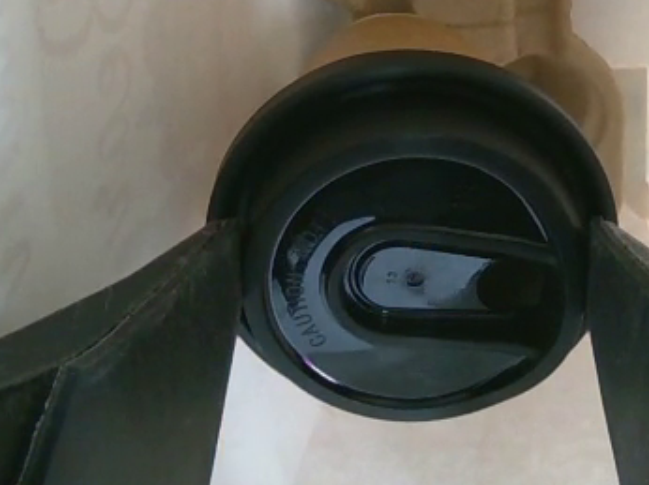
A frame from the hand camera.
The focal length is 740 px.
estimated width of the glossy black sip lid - 75 millimetres
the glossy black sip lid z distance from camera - 140 millimetres
